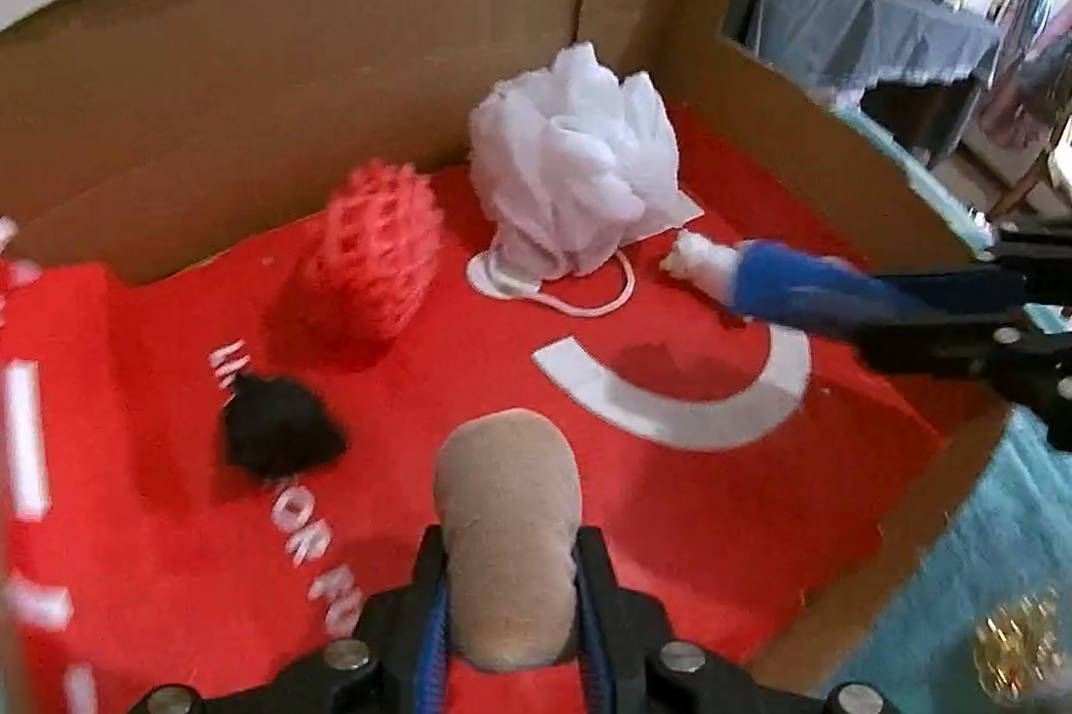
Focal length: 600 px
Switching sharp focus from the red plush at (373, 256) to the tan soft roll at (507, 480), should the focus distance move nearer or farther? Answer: Nearer.
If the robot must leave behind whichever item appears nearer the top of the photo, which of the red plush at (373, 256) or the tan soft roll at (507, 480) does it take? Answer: The tan soft roll.
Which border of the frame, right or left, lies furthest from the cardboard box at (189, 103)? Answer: Right.
